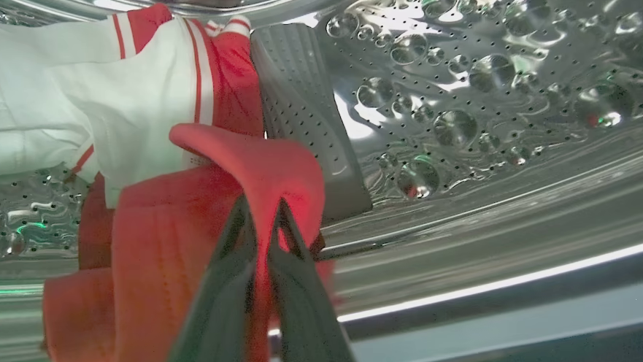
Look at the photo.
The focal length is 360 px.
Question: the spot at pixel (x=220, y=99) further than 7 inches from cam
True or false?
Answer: True.

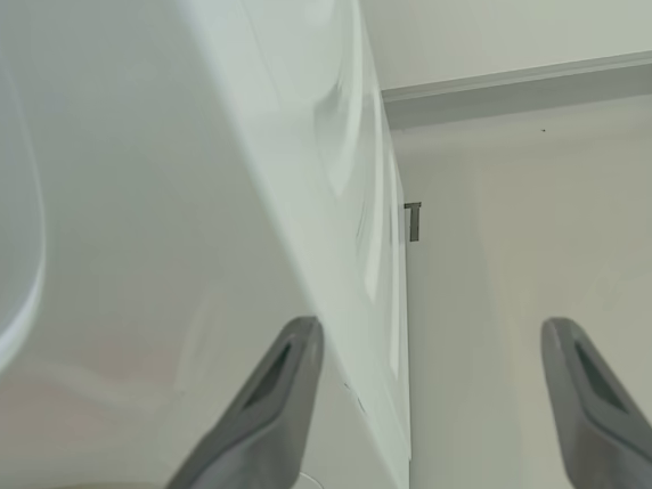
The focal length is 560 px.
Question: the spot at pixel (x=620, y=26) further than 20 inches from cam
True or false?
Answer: True.

